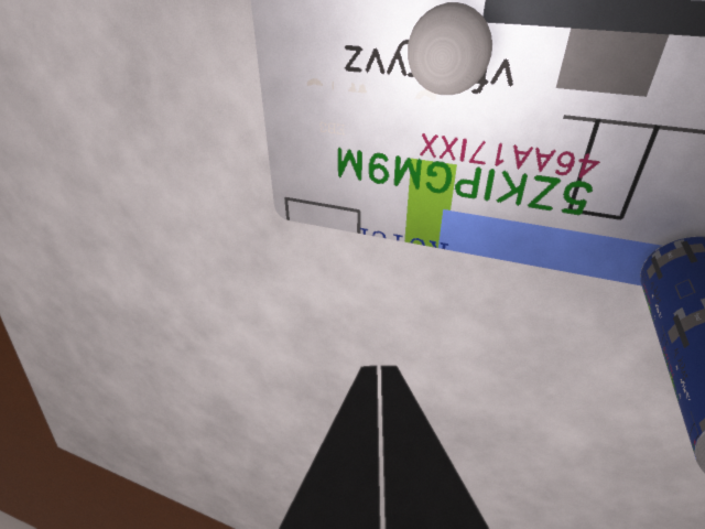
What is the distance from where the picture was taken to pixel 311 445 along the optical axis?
0.521 metres

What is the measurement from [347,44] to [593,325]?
0.250m

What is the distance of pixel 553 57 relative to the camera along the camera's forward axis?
0.227 m

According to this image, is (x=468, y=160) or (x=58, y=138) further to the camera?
(x=58, y=138)

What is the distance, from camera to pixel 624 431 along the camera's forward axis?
35.0 cm

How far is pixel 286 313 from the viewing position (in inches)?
16.09

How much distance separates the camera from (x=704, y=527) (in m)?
0.378

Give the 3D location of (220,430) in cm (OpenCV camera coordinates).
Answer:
(-16.7, 21.2, 57.3)

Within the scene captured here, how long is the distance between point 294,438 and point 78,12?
449 mm

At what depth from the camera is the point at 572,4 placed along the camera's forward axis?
21.2 cm

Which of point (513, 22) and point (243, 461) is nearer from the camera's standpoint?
point (513, 22)

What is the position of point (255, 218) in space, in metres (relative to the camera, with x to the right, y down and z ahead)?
(-0.078, -0.037, 0.359)

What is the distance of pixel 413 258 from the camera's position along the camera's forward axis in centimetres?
32.8

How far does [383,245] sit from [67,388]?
0.572m

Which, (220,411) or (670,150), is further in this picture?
(220,411)

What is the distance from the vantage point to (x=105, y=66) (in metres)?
0.329

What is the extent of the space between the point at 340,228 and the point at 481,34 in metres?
0.167
